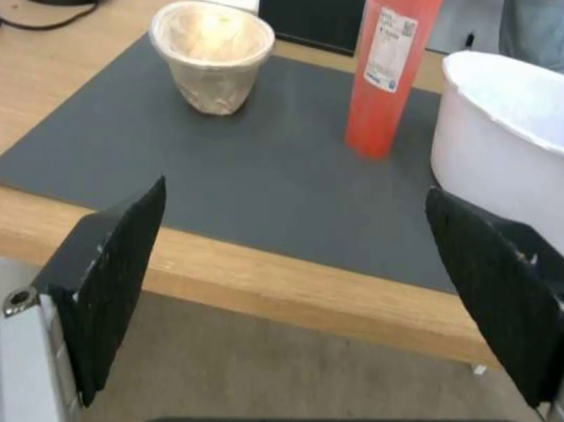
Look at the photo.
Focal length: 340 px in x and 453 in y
distance camera the spot at pixel (262, 391)
(Unit: cm) A rough figure will do. Digits only.
Answer: 105
Estimate the distance that separates the spot at pixel (365, 307) and the spot at pixel (299, 403). (Unit: cm) A rough figure will do. Digits only.
Answer: 87
Figure out whether the spot at pixel (299, 403) or the spot at pixel (365, 307) is nearer the camera.
Answer: spot at pixel (365, 307)
how far away is the spot at pixel (232, 367) from the camera in this shot
(Unit: cm) A rough figure will do. Digits only.
Answer: 108
Compare the depth of the spot at pixel (466, 102) and the spot at pixel (129, 285); which is closer to the camera?
Answer: spot at pixel (129, 285)
Could you estimate how far the spot at pixel (168, 87) is from the camera? (Unit: cm) A rough figure will do. Digits only.
Answer: 44
